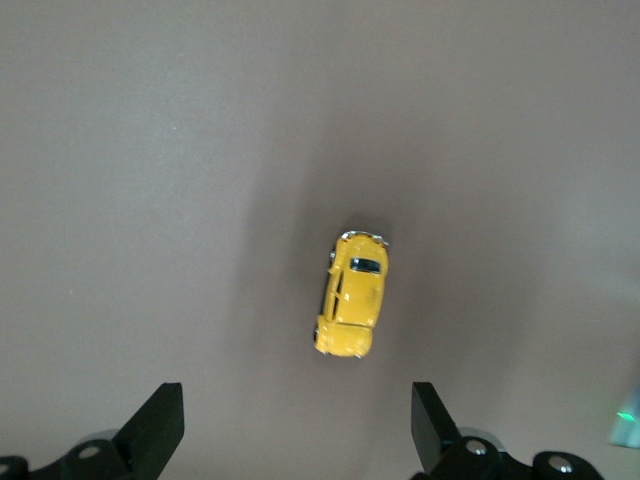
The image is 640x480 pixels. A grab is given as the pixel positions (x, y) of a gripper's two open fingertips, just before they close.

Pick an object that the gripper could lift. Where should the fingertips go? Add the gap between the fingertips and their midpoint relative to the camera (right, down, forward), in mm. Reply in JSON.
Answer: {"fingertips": [[303, 286], [387, 300]], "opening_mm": 74, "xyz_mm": [20, 42, 324]}

